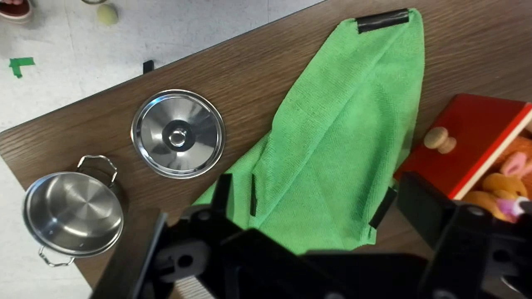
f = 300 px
I need the width of the steel pot.
A: 100 mm B: 209 mm C: 438 mm D: 48 mm
Answer:
A
What distance is the steel lid from the camera at?
A: 524 mm B: 829 mm C: 209 mm D: 331 mm
Answer:
D
Out of the open red-fronted drawer and the steel pot, which is closer in?
A: the open red-fronted drawer B: the steel pot
Answer:
A
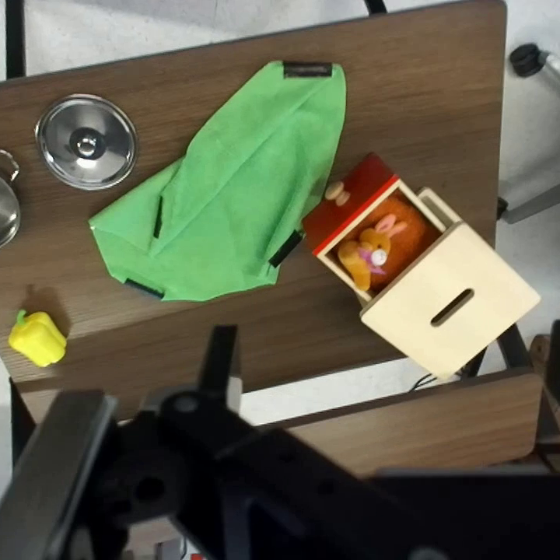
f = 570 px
I need the width of the yellow pepper.
A: 9 mm B: 18 mm C: 67 mm D: 34 mm
Answer:
C
What distance is the pale wooden box from the camera at?
A: 2082 mm B: 563 mm C: 1083 mm
Answer:
B
